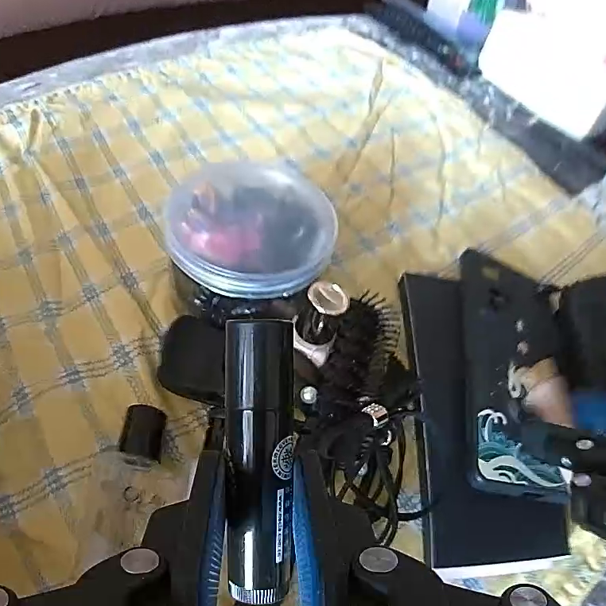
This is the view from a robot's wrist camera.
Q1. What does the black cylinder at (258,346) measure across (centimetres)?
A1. 1.5 centimetres

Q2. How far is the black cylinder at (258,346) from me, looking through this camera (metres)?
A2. 0.111 metres

